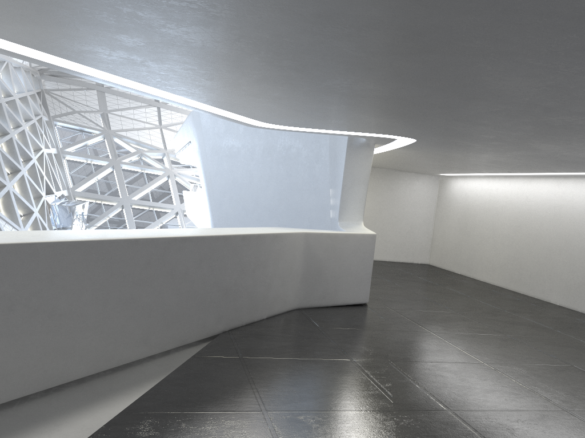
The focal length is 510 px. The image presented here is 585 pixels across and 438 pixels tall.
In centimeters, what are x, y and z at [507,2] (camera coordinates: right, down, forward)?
(147, -148, 346)

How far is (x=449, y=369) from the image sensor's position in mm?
7881

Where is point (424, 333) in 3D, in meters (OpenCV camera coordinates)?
(2.60, 2.26, 9.98)

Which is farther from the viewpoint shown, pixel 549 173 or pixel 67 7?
pixel 549 173

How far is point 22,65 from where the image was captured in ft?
140

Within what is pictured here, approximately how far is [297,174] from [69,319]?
12.4m

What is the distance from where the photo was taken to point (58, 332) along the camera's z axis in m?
5.73

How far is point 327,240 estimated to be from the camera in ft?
36.6

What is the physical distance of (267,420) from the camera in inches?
216

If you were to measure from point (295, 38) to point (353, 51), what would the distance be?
0.62 metres

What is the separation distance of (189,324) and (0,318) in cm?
306

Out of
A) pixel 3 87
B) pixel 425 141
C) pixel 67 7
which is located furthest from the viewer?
pixel 3 87

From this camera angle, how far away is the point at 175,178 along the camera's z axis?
5029 centimetres

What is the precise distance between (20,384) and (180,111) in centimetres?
4911

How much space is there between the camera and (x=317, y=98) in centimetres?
713

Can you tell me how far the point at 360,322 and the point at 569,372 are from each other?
3.76 metres

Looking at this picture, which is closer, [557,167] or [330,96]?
[330,96]

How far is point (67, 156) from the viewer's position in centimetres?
4780

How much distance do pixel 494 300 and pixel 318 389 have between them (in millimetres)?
9768

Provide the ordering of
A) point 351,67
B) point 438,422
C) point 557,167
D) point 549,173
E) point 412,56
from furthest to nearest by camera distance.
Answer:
point 549,173 > point 557,167 > point 438,422 > point 351,67 > point 412,56

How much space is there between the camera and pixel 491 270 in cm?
1809

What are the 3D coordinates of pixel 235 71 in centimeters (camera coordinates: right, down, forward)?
(-67, -172, 588)

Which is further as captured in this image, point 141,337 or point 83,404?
point 141,337
